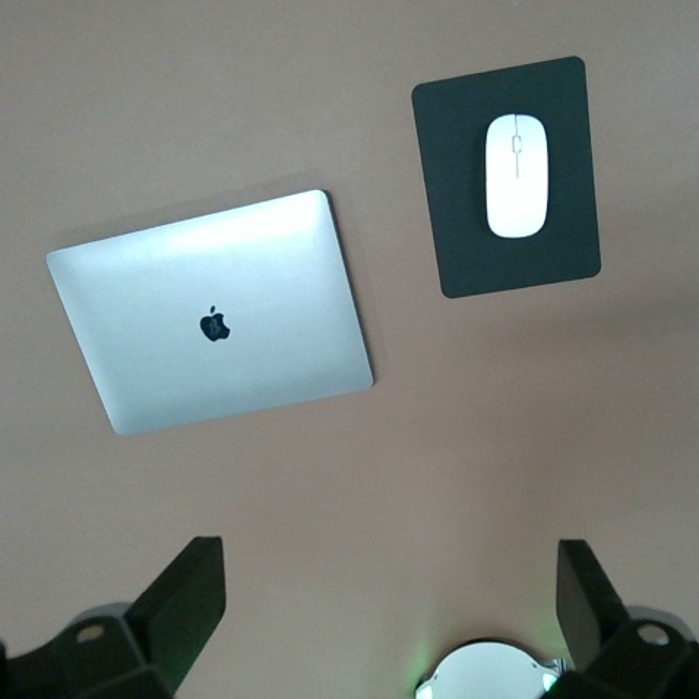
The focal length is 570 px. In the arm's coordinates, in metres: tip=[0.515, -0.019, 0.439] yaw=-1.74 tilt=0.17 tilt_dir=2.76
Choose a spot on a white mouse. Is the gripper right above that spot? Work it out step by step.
White mouse: pixel (516, 176)
Going straight down, the gripper lands at: (430, 307)
Gap right in the image ≈ 0.084 m
Gap up in the image ≈ 0.130 m
Image right, in the arm's axes = (cos(yaw), sin(yaw)) = (cos(-1.74), sin(-1.74)) = (-0.168, -0.986)
Image up, in the arm's axes = (-sin(yaw), cos(yaw)) = (0.986, -0.168)
Move = gap right × image right + gap up × image up = 0.084 × (-0.168, -0.986) + 0.130 × (0.986, -0.168) = (0.114, -0.105) m
Target = tip + move = (0.515, -0.019) + (0.114, -0.105) = (0.629, -0.124) m
Distance to move = √(0.114² + (-0.105)²) = 0.155 m
Lined up (within 0.02 m)? 0.155 ≥ 0.02, so no
